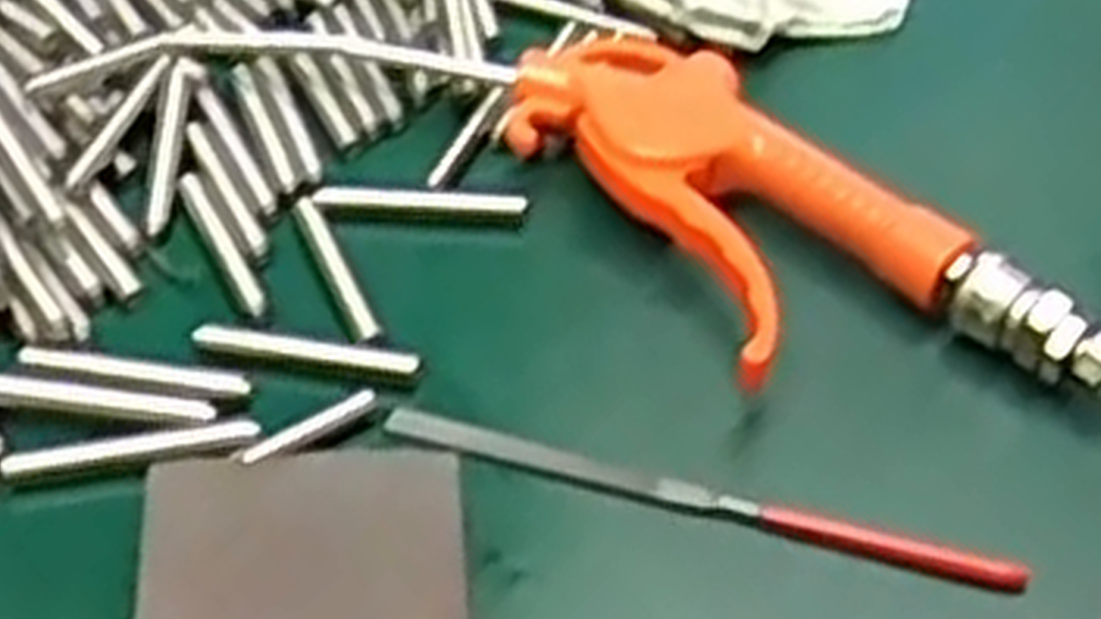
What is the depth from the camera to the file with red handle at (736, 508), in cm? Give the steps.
Opposite edges: (384, 419), (1028, 585)
Actual size across the line of sight ≈ 16.1 cm
Size in pixels = √((1028 − 384)² + (585 − 419)²) = 665 px
Focal length ≈ 1840 px
Distance from the camera = focal length × actual size ÷ size in pixels = 1840 × 16.1 ÷ 665 = 44.5 cm
